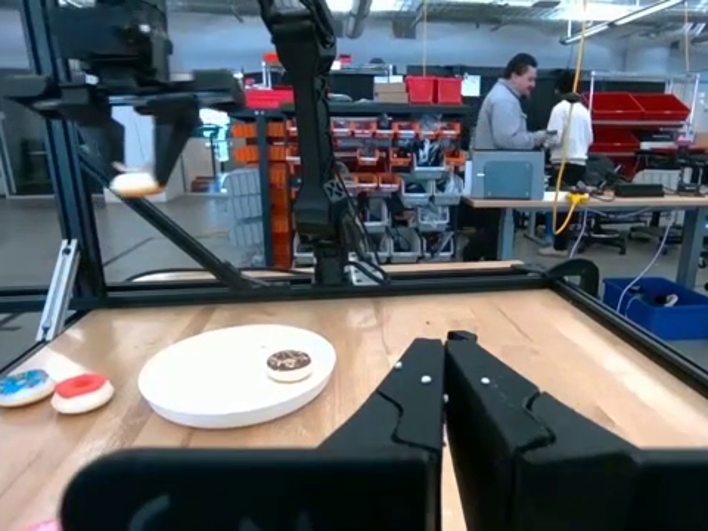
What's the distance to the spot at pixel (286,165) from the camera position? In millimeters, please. 2681mm
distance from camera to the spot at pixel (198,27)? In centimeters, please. 465.9cm
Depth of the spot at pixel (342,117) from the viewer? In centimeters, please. 237.8cm
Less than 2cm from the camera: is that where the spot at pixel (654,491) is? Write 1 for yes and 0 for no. 0
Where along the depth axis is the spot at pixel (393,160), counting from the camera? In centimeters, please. 239.4cm
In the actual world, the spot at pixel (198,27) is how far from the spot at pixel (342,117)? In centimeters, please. 309.7cm
